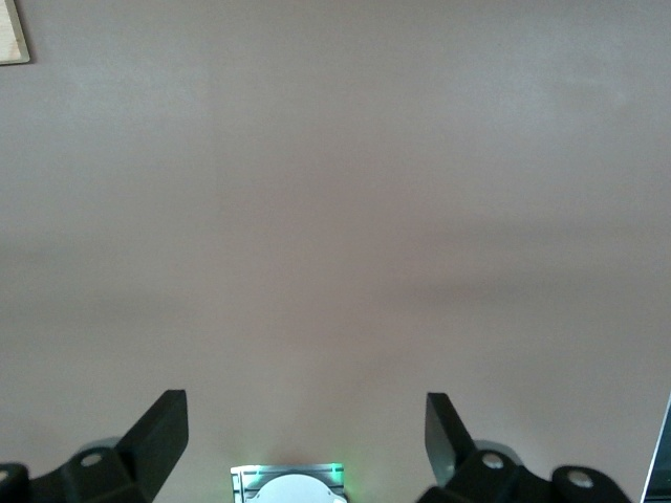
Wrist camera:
Q1. How far is the surface at 346,439 located from the surface at 336,410? Use m. A rough figure will do.
A1. Around 0.06 m.

Q2. Is the surface at 634,128 less than 0.4 m away from where the picture was taken? Yes or no?
A2. No.

Q3. If I'm looking through this camera, how far away is the surface at 346,439? Use m. A rough figure will do.
A3. Around 0.70 m.

Q4. Work out how far the surface at 424,453 is from the surface at 436,151. Use m. A rough figure will do.
A4. Around 0.52 m.

Q5. Is the surface at 436,151 further away from the camera than the surface at 424,453? Yes or no?
A5. No.

Q6. Let me know the depth of the surface at 126,160. Use m. A rough figure will do.
A6. Around 0.55 m.

